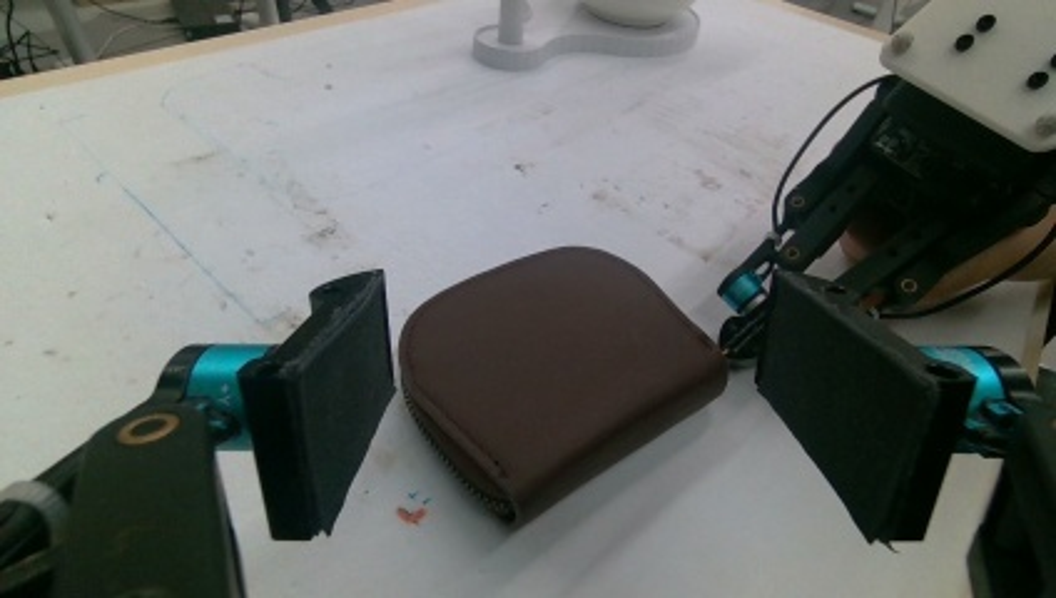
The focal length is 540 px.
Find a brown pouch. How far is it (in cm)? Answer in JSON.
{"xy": [559, 365], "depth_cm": 18.6}
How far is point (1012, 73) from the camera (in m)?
0.151
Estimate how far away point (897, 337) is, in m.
0.080
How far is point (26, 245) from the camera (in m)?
0.237
